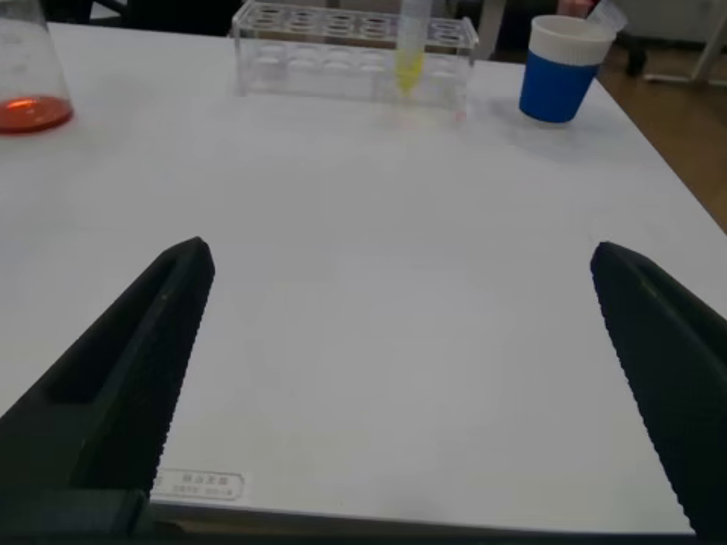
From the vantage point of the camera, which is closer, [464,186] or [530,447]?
[530,447]

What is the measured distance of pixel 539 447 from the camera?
238 mm

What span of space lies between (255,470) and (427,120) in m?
0.39

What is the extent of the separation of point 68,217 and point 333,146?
222 millimetres

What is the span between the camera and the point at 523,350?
0.28 m

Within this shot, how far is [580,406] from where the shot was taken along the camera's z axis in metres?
0.26

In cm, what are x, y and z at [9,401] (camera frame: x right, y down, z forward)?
(-17.2, 6.3, 23.7)

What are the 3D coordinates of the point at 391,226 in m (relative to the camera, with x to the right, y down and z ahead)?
(0.021, -0.034, 0.364)

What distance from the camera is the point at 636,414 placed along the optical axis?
0.837ft

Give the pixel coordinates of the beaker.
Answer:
[9,68]

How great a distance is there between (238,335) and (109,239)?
128 mm

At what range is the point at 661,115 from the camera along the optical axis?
2.36 meters

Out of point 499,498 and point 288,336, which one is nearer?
point 499,498

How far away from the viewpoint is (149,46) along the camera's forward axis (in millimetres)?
613

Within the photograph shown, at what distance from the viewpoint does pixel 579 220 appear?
0.38 meters

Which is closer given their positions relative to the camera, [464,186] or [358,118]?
[464,186]

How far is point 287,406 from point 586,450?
14.9cm

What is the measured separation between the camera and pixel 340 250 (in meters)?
0.34
